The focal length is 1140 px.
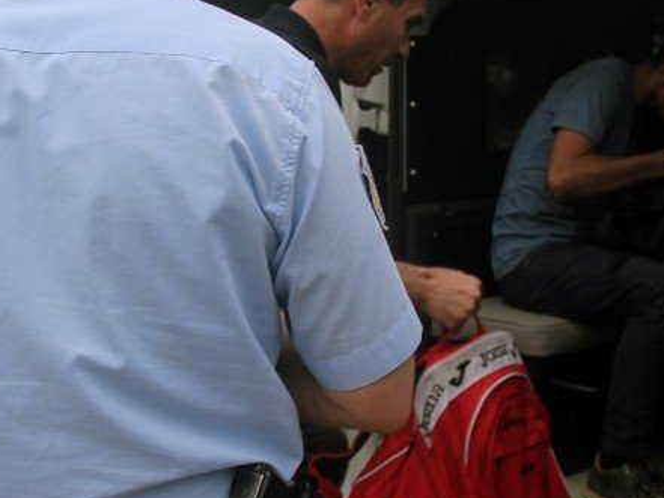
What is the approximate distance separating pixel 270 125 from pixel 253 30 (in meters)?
0.14

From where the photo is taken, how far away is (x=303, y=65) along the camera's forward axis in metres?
1.41

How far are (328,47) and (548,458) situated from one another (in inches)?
48.7

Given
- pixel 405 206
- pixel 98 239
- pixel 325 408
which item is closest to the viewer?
pixel 98 239

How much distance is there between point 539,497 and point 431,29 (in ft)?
5.20

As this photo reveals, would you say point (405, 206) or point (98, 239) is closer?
point (98, 239)

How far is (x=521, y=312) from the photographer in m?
3.87

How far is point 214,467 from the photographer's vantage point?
1.40 m

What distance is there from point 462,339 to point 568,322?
744 mm

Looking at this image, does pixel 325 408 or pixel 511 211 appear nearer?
pixel 325 408

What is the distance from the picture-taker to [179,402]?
1.36m

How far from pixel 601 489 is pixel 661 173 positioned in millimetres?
1096

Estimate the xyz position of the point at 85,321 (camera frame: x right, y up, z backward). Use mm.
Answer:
(-288, -84, -1311)

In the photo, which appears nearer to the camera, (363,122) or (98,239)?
(98,239)

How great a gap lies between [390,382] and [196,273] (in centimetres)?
34

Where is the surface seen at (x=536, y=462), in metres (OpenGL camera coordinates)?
(0.50, -0.53, -2.89)

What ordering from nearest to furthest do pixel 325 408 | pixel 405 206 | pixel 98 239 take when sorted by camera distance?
pixel 98 239, pixel 325 408, pixel 405 206

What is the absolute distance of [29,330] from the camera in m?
1.31

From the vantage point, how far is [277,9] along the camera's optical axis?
9.61 ft

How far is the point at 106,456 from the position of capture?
4.40 feet

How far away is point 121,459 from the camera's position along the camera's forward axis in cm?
134

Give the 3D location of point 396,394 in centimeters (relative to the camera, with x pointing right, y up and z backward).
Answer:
(9, -20, -155)

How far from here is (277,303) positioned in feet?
4.83
